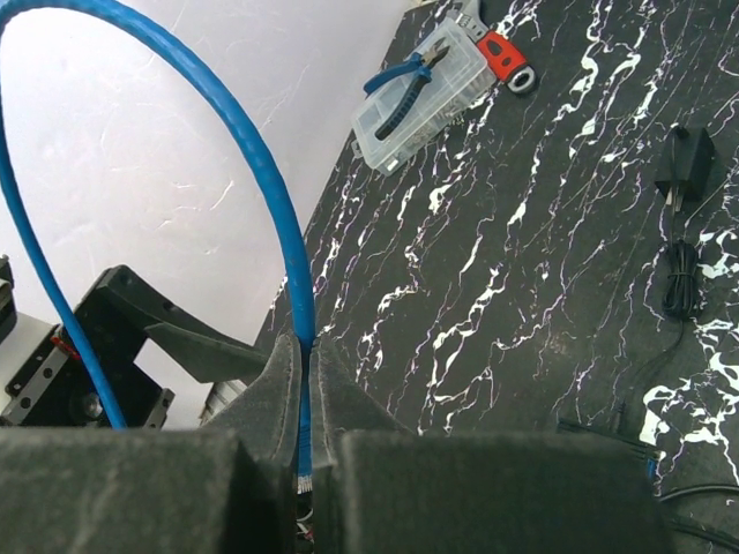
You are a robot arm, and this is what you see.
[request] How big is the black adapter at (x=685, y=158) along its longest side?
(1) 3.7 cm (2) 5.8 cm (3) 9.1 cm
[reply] 2
